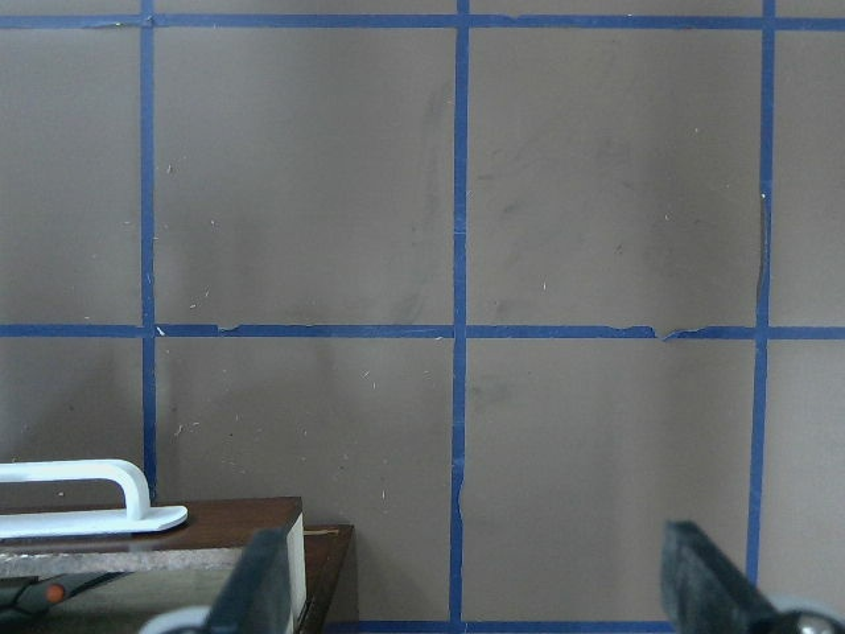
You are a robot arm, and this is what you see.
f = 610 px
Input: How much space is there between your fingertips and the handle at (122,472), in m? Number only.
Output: 0.278
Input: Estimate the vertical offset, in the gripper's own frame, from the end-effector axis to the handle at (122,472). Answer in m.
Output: down 0.053
